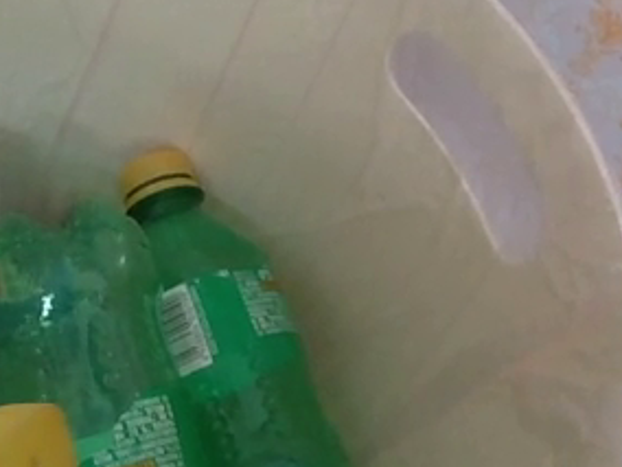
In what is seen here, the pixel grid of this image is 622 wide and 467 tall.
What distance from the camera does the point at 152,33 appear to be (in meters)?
0.325

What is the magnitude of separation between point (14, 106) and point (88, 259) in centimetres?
8.3

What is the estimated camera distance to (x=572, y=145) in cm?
24.6

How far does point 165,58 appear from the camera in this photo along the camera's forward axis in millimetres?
333

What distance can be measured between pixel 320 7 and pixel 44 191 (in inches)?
6.28

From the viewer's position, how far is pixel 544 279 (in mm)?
253

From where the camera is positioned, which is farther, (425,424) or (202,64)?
(202,64)

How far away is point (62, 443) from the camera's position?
0.343 feet

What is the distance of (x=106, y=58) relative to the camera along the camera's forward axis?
0.334m

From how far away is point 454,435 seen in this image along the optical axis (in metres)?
0.283

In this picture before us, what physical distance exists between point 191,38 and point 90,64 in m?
0.041

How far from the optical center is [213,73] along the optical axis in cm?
33.5

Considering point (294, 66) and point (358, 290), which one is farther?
point (358, 290)

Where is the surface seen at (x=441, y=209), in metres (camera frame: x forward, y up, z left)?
(0.302, 0.009, -0.046)

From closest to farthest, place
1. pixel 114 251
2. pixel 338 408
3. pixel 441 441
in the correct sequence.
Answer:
pixel 441 441 < pixel 114 251 < pixel 338 408

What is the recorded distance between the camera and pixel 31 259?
295 mm

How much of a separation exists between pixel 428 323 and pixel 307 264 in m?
0.069

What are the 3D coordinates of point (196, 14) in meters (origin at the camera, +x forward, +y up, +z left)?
(0.316, 0.080, 0.042)

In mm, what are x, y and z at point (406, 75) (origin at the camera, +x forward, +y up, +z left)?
(297, 55, -33)

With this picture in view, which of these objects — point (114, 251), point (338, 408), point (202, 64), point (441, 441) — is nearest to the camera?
point (441, 441)

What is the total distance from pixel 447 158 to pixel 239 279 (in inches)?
3.52

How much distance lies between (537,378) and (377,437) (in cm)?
10.0

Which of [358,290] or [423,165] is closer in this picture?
[423,165]
